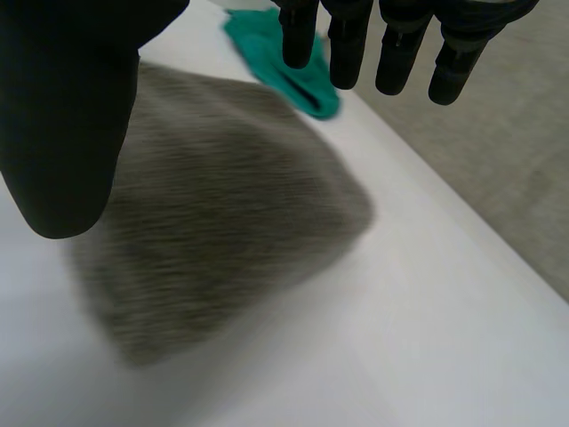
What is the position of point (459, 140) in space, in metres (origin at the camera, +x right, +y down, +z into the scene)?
(0.348, -0.138, 0.682)

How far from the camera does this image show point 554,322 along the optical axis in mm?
455

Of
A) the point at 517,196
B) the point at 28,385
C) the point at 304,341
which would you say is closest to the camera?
the point at 28,385

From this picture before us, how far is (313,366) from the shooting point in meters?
0.198

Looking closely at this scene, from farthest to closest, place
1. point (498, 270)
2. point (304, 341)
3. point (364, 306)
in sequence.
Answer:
1. point (498, 270)
2. point (364, 306)
3. point (304, 341)

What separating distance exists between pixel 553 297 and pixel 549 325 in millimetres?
138

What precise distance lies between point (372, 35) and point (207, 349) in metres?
0.837

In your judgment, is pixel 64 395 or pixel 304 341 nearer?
pixel 64 395

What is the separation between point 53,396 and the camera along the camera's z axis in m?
0.136

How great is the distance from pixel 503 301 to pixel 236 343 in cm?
36.2

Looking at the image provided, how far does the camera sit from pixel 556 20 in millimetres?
575

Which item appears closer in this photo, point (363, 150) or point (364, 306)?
point (364, 306)

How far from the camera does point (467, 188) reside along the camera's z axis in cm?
67.2

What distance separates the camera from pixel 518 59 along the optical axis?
0.610m

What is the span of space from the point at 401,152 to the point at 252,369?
57.2 centimetres

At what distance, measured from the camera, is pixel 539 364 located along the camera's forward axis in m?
0.342

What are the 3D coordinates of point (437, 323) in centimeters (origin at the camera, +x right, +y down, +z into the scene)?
(13.2, 9.5, 29.4)

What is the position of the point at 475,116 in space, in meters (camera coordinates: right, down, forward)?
(0.368, -0.178, 0.661)

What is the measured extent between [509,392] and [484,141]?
50.2cm

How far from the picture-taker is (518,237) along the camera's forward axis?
613 millimetres

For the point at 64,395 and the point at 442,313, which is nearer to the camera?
the point at 64,395

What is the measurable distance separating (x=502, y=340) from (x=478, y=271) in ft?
0.363

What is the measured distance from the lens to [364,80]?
831 millimetres
